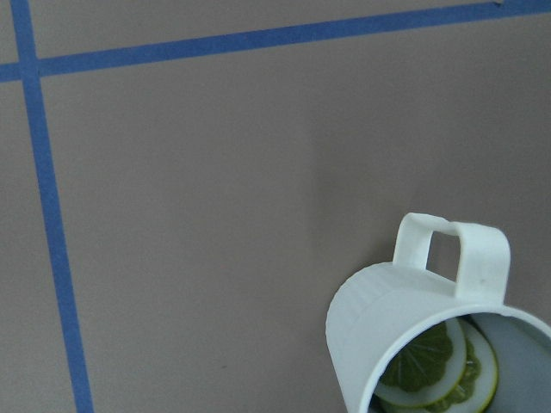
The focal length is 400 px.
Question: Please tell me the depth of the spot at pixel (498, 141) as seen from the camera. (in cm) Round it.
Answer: 23 cm

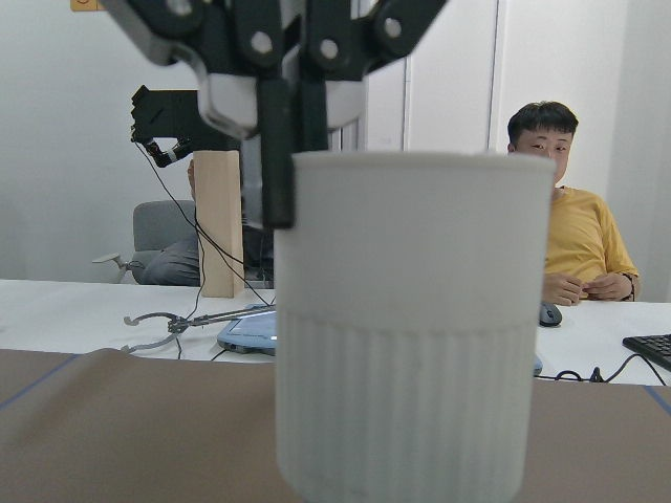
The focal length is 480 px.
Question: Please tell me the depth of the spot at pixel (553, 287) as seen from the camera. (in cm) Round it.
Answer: 127 cm

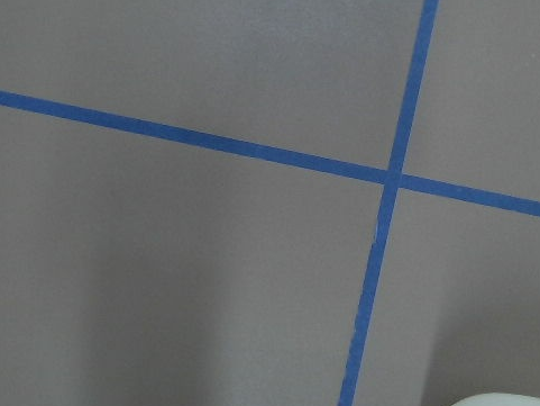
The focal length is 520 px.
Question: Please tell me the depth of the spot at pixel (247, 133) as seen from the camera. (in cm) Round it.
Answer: 36 cm

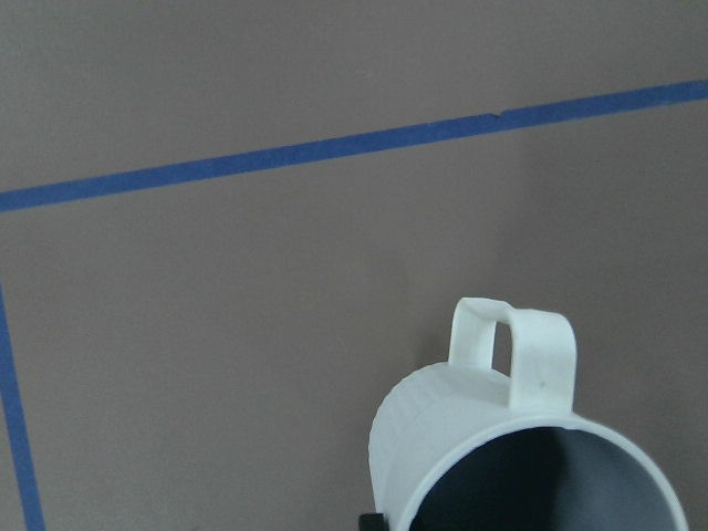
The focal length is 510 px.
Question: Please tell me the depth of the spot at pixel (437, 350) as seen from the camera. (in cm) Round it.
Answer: 26 cm

